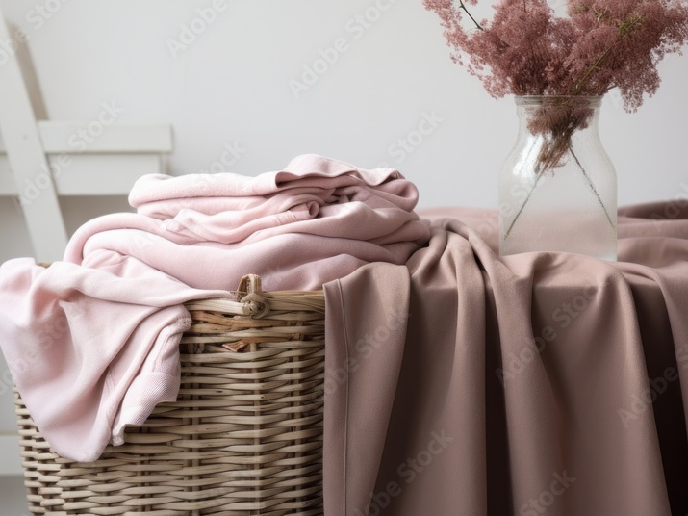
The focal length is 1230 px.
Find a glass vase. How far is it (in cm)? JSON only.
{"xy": [558, 181], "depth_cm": 157.4}
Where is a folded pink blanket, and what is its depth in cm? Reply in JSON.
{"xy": [168, 263], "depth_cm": 146.8}
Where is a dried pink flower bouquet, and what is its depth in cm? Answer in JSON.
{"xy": [574, 41], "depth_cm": 152.3}
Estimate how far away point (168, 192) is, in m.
1.56
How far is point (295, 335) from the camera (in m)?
1.41
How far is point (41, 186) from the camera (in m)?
2.17
